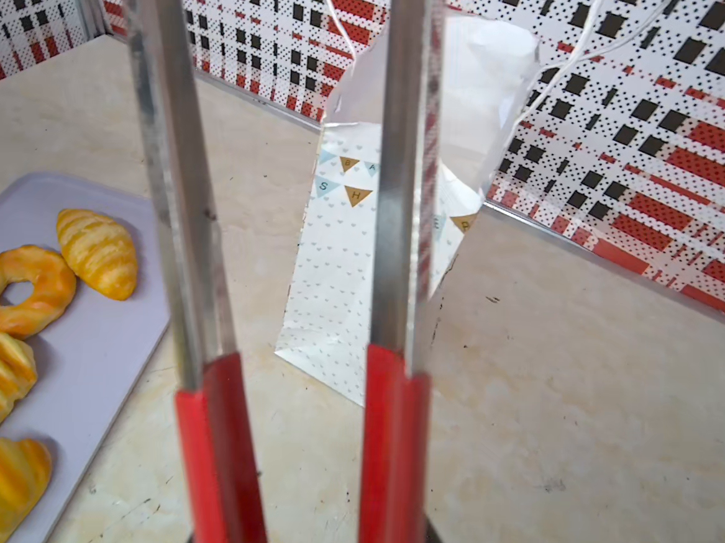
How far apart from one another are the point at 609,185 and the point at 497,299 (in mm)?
222

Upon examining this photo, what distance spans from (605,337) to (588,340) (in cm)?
2.4

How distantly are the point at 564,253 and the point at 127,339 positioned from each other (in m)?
0.549

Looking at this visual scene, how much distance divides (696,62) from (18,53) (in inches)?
38.78

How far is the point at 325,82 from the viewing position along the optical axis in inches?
26.43

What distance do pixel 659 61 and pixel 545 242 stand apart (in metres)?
0.225

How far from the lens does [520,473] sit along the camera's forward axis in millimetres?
412

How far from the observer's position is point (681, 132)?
1.710ft

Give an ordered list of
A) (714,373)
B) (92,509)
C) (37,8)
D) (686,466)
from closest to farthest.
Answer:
(92,509) → (686,466) → (714,373) → (37,8)

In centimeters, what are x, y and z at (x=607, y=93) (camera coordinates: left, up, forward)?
(-28.6, 20.0, 52.7)

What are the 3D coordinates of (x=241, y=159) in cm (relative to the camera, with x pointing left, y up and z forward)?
(17.9, 15.4, 58.9)

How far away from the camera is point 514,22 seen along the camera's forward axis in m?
0.516

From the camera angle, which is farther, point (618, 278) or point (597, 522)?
point (618, 278)

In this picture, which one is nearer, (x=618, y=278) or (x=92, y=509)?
(x=92, y=509)

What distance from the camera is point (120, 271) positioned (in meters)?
0.401

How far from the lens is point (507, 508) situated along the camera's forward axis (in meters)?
0.391

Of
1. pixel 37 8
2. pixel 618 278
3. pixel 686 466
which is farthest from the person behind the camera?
pixel 37 8

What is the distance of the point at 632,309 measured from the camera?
22.23 inches

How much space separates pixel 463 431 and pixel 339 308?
0.189m

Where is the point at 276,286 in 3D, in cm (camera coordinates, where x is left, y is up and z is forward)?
(10.0, -1.5, 47.2)

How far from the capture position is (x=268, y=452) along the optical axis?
0.370m

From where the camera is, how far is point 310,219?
27.8cm

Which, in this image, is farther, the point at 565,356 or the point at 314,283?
the point at 565,356
